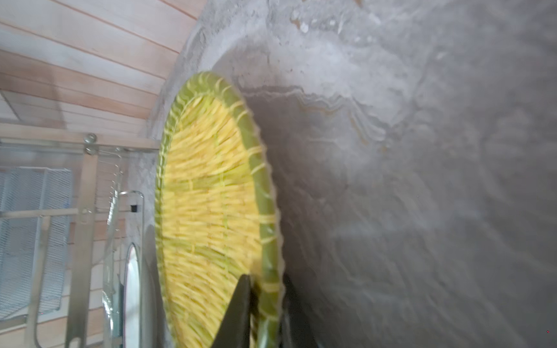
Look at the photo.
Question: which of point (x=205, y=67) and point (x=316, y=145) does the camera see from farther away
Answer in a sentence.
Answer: Point (x=205, y=67) is the more distant one.

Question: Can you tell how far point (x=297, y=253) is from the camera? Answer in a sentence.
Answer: I'd estimate 3.9 in.

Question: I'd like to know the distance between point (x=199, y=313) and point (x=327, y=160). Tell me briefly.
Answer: About 4.9 in.

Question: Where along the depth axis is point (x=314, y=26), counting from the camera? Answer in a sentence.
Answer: That's 3.7 in.

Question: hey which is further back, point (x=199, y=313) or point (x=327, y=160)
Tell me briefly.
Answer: Point (x=199, y=313).

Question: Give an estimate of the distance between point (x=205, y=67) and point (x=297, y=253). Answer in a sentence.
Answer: I'd say 6.7 in.

